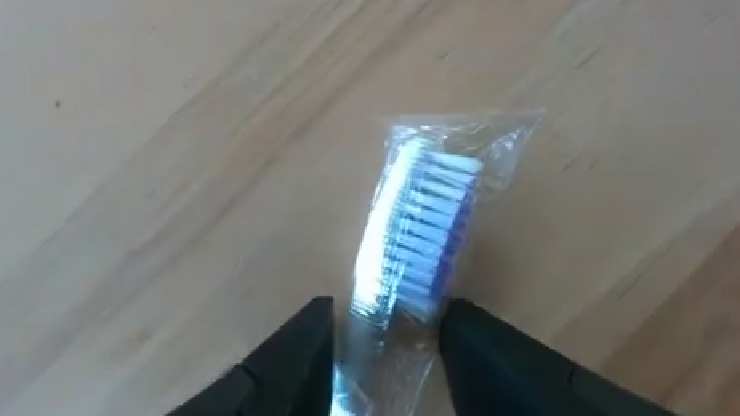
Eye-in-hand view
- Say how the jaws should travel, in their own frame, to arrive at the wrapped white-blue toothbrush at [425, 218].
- 4 mm right, then 28 mm up, then 13 mm back
